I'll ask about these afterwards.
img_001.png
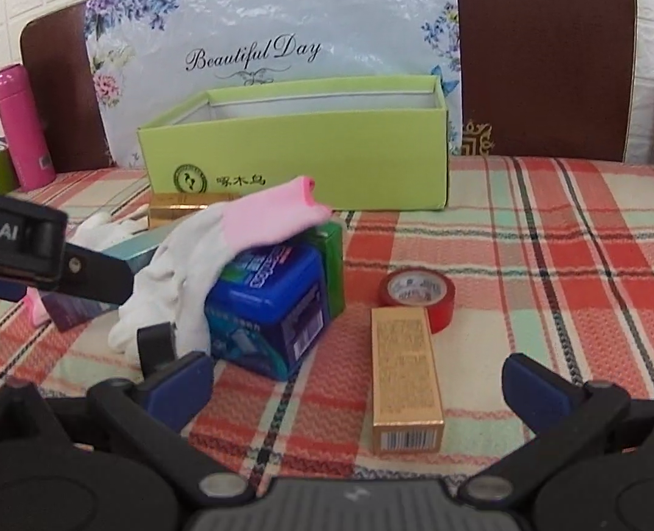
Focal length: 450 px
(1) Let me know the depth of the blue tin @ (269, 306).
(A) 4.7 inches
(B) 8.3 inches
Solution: (B)
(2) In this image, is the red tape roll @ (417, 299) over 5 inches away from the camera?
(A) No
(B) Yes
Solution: (B)
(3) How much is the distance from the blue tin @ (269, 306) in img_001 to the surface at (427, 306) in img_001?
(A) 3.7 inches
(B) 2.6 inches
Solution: (A)
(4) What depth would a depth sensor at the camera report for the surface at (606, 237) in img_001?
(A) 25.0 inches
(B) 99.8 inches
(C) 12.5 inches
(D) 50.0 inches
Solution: (C)
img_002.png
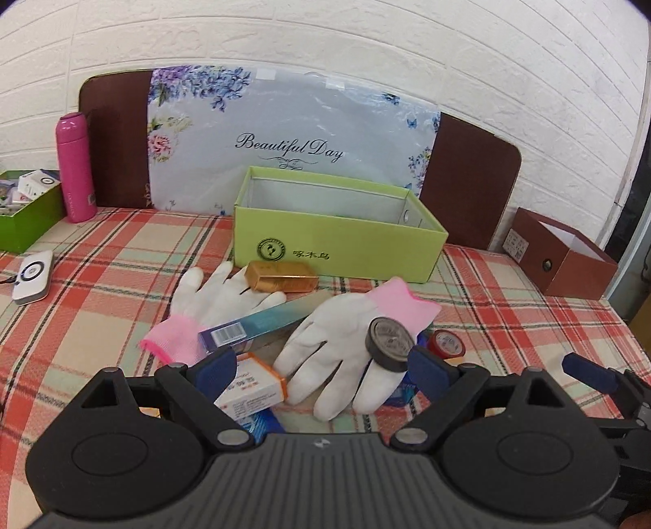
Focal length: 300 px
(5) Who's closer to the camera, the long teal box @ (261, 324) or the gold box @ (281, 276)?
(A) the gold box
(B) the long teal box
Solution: (B)
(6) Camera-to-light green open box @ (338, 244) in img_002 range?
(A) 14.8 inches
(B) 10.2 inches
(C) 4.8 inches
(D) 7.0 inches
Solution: (A)
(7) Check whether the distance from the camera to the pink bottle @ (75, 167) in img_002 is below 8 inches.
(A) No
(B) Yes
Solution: (A)
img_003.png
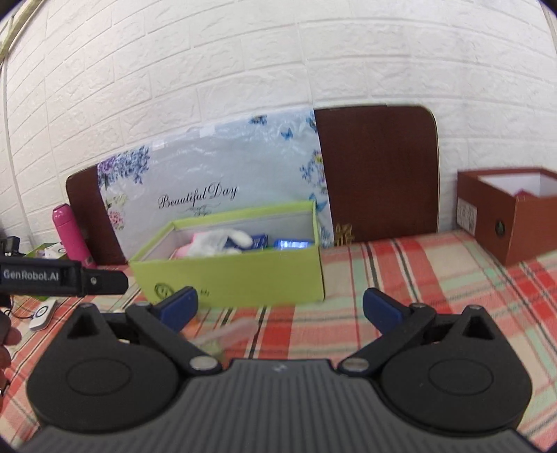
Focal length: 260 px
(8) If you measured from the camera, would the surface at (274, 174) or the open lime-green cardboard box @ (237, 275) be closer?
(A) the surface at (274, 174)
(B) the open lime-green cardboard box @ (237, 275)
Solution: (B)
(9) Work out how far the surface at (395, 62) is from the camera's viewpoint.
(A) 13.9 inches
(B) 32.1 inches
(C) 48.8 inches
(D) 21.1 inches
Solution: (A)
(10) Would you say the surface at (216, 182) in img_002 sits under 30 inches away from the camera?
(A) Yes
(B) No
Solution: (A)
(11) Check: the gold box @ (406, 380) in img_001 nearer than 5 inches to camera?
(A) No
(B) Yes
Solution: (A)
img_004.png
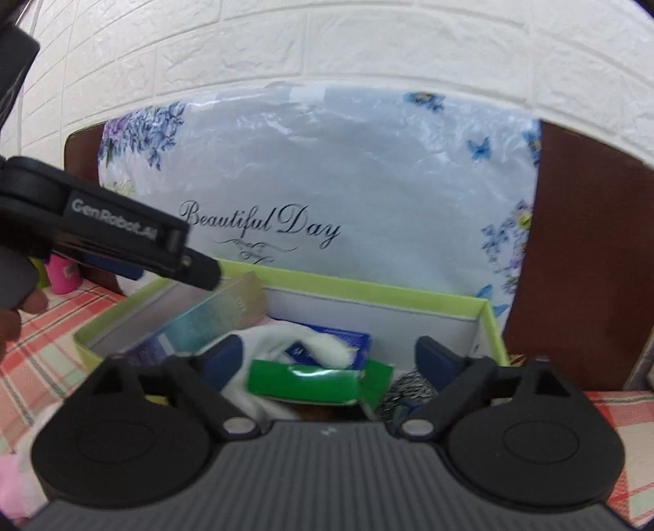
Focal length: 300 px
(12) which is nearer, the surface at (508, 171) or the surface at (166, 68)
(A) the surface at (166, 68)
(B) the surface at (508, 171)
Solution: (B)
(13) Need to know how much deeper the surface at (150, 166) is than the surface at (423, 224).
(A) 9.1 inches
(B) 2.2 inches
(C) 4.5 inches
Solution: (B)
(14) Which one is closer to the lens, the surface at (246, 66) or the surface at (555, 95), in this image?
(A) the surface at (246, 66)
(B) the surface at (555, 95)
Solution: (B)
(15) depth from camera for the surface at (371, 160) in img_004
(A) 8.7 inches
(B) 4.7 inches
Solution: (A)
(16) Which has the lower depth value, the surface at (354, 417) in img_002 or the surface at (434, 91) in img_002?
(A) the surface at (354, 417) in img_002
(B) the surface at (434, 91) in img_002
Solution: (A)
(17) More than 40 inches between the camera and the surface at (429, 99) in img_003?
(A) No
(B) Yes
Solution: (A)
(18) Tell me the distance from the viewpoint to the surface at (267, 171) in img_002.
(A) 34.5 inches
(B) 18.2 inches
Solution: (B)
